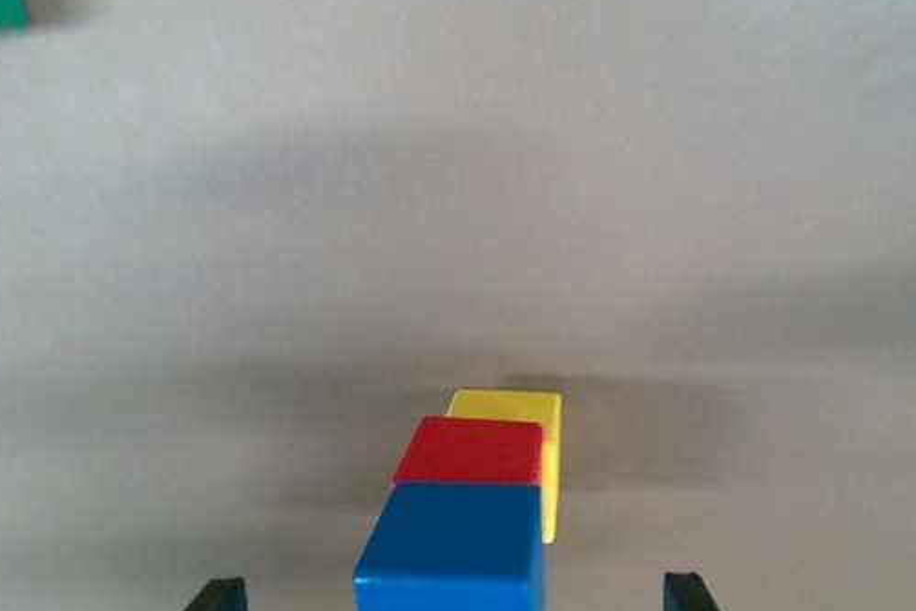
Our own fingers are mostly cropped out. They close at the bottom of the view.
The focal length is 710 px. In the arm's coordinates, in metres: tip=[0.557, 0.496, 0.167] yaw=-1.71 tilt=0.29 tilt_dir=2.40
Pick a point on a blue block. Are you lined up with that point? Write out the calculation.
Blue block: pixel (455, 600)
Spot straight below the gripper: (535, 333)
Offset right in the image: about -0.006 m
Offset up in the image: about -0.023 m
Image right, in the arm's axes = (cos(yaw), sin(yaw)) = (cos(-1.71), sin(-1.71)) = (-0.139, -0.990)
Image up, in the arm's axes = (-sin(yaw), cos(yaw)) = (0.990, -0.139)
Move = offset right * image right + offset up * image up = -0.006 * (-0.139, -0.990) + (-0.023) * (0.990, -0.139) = (-0.022, 0.009) m
Goal = tip + move = (0.557, 0.496) + (-0.022, 0.009) = (0.535, 0.505) m
Length of the move = sqrt((-0.022)^2 + 0.009^2) = 0.024 m
Lined up (within 0.02 m)? 0.024 >= 0.02, so no
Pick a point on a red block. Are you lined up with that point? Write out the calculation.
Red block: pixel (471, 451)
Spot straight below the gripper: (535, 333)
Offset right in the image: about -0.016 m
Offset up in the image: about -0.018 m
Image right, in the arm's axes = (cos(yaw), sin(yaw)) = (cos(-1.71), sin(-1.71)) = (-0.139, -0.990)
Image up, in the arm's axes = (-sin(yaw), cos(yaw)) = (0.990, -0.139)
Move = offset right * image right + offset up * image up = -0.016 * (-0.139, -0.990) + (-0.018) * (0.990, -0.139) = (-0.016, 0.018) m
Goal = tip + move = (0.557, 0.496) + (-0.016, 0.018) = (0.541, 0.514) m
Length of the move = sqrt((-0.016)^2 + 0.018^2) = 0.024 m
Lined up (within 0.02 m)? 0.024 >= 0.02, so no
